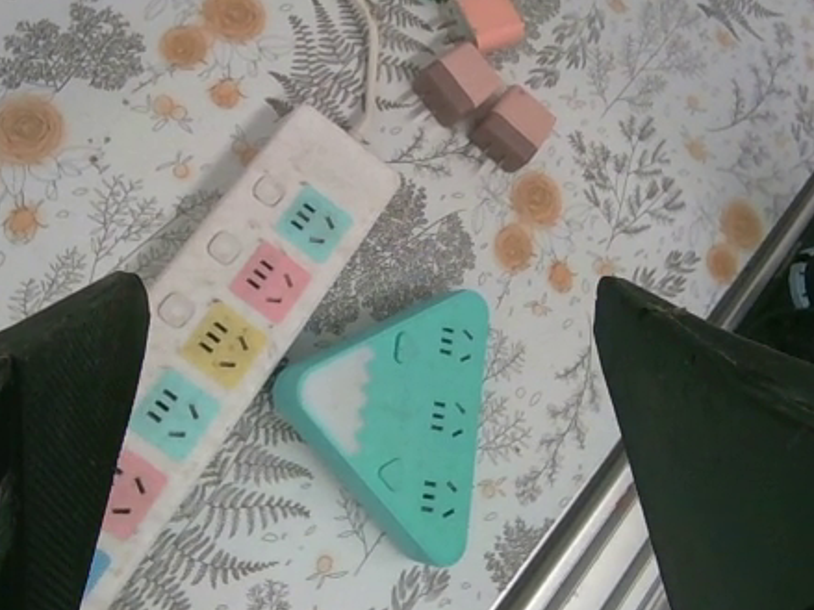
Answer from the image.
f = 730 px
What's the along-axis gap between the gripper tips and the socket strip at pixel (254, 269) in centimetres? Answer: That'd be 14.2 centimeters.
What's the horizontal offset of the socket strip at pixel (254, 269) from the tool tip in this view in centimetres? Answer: For the socket strip at pixel (254, 269): 6.1 centimeters left.
